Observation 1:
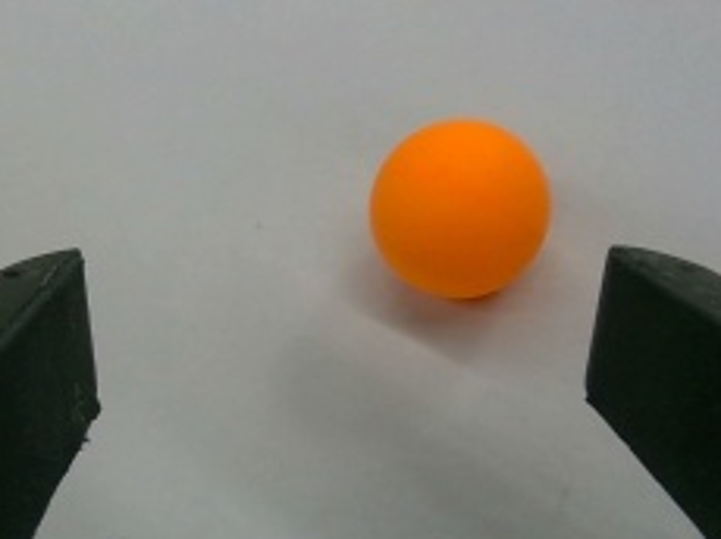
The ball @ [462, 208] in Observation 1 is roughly 3.9 cm across.
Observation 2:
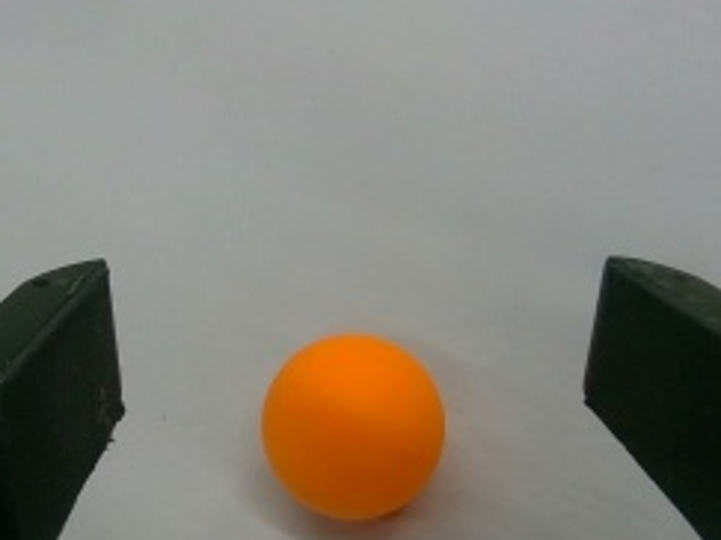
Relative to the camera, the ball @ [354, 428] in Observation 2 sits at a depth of 13.2 cm.
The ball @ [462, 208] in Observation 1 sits 14.5 cm from the camera.
